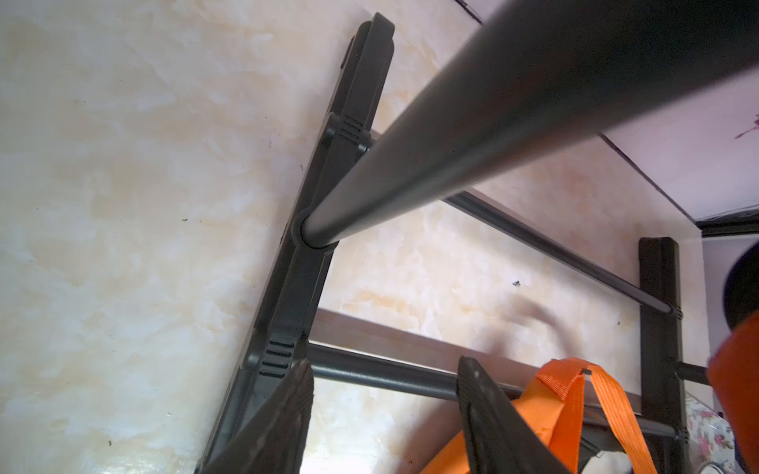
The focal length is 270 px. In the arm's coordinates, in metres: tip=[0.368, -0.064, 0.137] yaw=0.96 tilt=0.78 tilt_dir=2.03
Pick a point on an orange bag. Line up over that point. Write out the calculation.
Orange bag: pixel (549, 405)
Where the gripper would land: (313, 327)
Error right in the image ≈ 0.193 m
Error up in the image ≈ -0.066 m
Image right, in the arm's axes = (cos(yaw), sin(yaw)) = (cos(0.96), sin(0.96)) = (0.574, 0.819)
Image up, in the arm's axes = (-sin(yaw), cos(yaw)) = (-0.819, 0.574)
Move = error right × image right + error up × image up = 0.193 × (0.574, 0.819) + (-0.066) × (-0.819, 0.574) = (0.165, 0.120) m
New position = tip + move = (0.368, -0.064) + (0.165, 0.120) = (0.533, 0.056) m
Distance to move = √(0.165² + 0.120²) = 0.204 m
Lined up already (within 0.02 m)? 0.204 ≥ 0.02, so no
